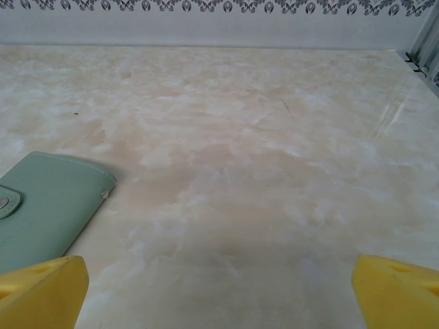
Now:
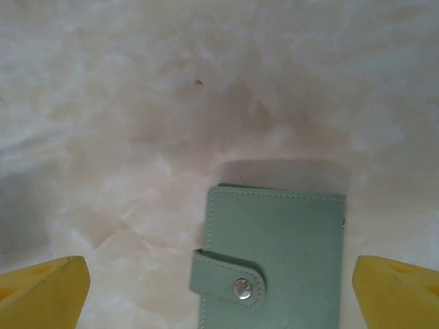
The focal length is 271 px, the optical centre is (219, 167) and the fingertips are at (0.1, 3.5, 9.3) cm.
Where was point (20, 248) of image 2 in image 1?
out of view
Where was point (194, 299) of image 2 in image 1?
out of view
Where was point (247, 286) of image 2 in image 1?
[5, 202]
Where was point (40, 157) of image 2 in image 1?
out of view
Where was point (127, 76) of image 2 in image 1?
[36, 100]
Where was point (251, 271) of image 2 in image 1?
[16, 194]
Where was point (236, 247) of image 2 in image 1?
[20, 183]
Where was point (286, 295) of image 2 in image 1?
[29, 215]
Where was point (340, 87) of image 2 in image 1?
[151, 134]
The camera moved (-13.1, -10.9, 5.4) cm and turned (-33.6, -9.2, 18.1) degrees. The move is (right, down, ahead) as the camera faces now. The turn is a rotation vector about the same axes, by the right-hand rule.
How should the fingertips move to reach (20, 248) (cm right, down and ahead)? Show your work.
Match in image 1: out of view, so can't triangulate
Estimated depth ≈ 21.3 cm
Right of the camera ≈ -15.9 cm
Down from the camera ≈ 6.5 cm
Offset = (right, down, depth) - fingertips = (-15.9, 6.5, 21.3) - (0.1, 3.5, 9.3) = (-16.0, 3.0, 12.0) cm
Between the fingers? no
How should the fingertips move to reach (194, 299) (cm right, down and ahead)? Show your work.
Match in image 1: out of view, so can't triangulate
Estimated depth ≈ 17.1 cm
Right of the camera = (x - centre x) · depth / focal length = (194 - 219) · 17.1 / 271 = -1.6 cm
Down from the camera = (y - centre y) · depth / focal length = (299 - 167) · 17.1 / 271 = 8.3 cm
Offset = (right, down, depth) - fingertips = (-1.6, 8.3, 17.1) - (0.1, 3.5, 9.3) = (-1.7, 4.8, 7.8) cm
Between the fingers? no
